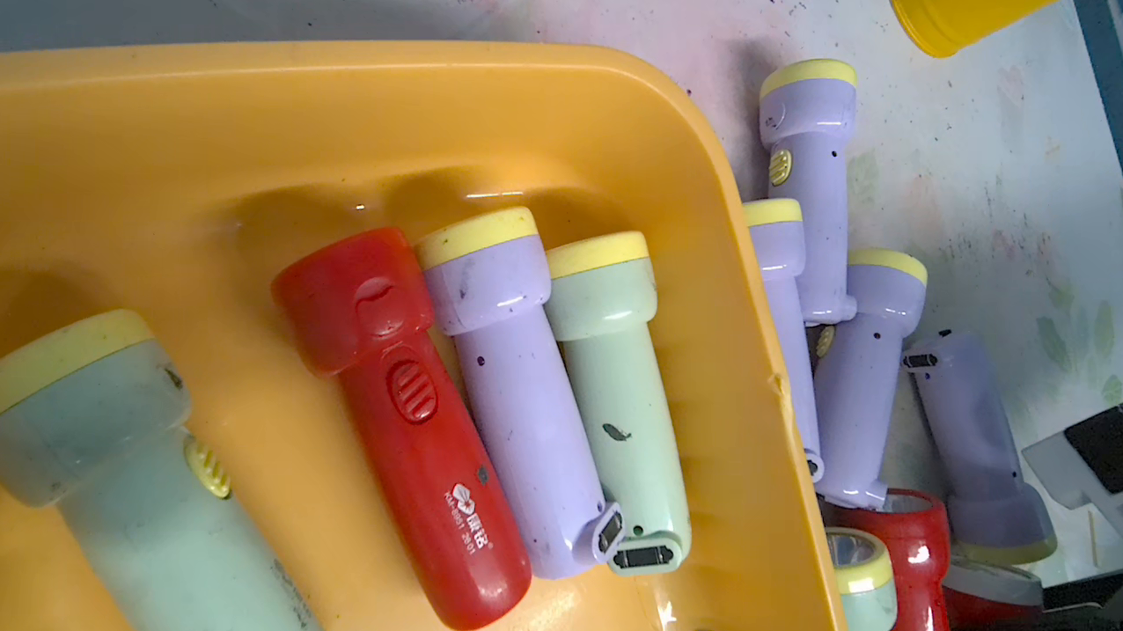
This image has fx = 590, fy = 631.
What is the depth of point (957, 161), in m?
0.414
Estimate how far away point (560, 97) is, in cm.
20.0
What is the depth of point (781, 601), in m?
0.221
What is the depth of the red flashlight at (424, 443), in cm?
17.1
